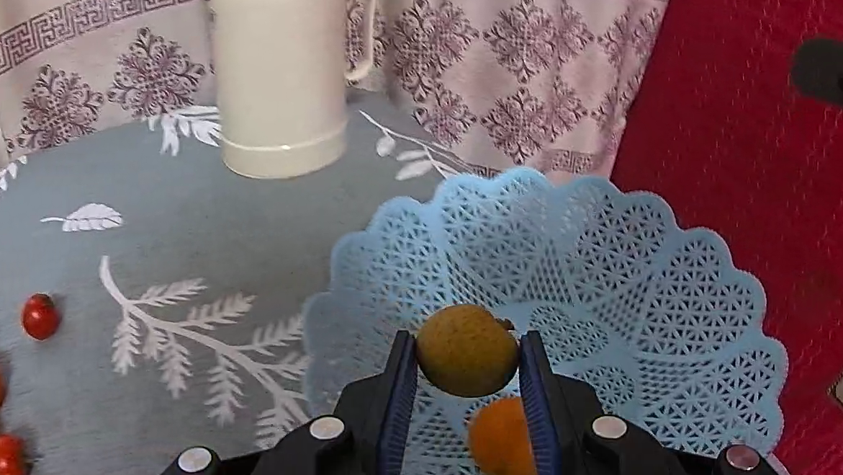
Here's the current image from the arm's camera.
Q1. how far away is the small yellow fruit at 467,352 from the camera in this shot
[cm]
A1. 11.3

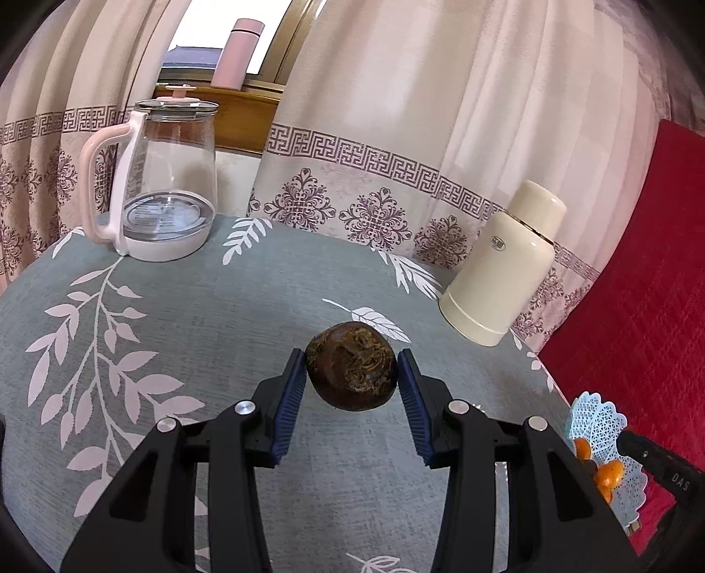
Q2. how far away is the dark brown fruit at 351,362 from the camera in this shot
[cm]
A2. 11.0

